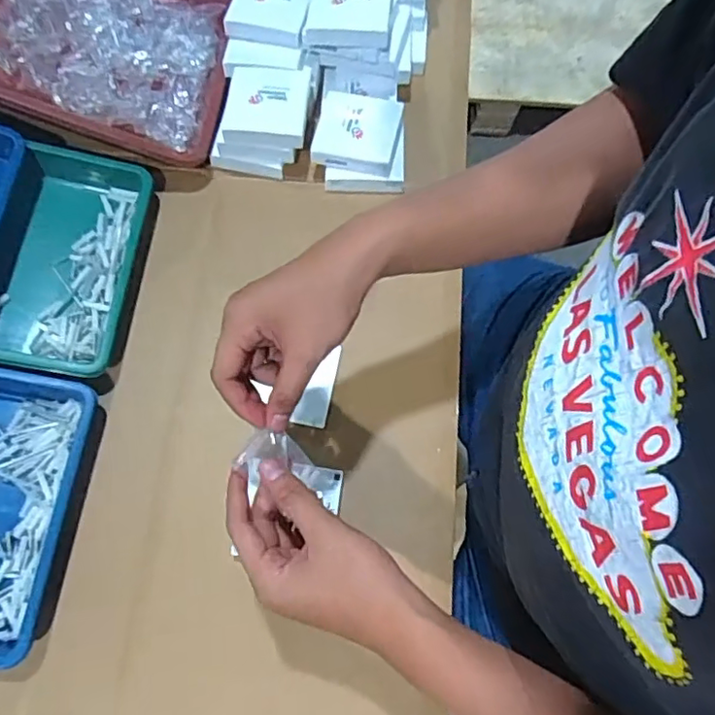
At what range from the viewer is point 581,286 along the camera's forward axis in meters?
0.356

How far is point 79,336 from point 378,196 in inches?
13.92

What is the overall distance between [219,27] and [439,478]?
23.02 inches

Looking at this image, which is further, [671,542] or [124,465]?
[124,465]

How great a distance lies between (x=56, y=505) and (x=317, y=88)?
1.703 ft

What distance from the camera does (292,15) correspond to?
63.2cm

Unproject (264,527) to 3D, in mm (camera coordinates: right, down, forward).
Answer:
(-68, 122, 414)

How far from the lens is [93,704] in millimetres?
463

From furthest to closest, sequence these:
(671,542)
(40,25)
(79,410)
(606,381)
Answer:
(40,25), (79,410), (606,381), (671,542)

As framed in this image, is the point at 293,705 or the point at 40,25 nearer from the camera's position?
the point at 293,705

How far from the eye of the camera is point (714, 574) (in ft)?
0.714

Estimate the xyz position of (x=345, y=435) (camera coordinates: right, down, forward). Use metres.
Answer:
(-0.014, 0.074, 0.554)

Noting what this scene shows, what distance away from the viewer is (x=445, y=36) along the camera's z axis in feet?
2.499

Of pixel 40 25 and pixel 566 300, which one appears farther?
pixel 40 25

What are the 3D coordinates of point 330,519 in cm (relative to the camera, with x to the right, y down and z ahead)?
(-1.9, 10.6, 38.2)

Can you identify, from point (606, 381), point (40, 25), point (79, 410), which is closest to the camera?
point (606, 381)

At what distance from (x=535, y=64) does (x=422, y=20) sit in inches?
41.53

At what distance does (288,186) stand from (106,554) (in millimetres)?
429

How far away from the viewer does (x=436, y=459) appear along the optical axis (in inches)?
21.69

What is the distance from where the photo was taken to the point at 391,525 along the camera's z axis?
1.756 ft

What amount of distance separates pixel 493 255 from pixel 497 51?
141.4 centimetres

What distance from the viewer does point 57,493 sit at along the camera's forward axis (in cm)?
50.9

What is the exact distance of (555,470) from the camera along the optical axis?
0.323 meters
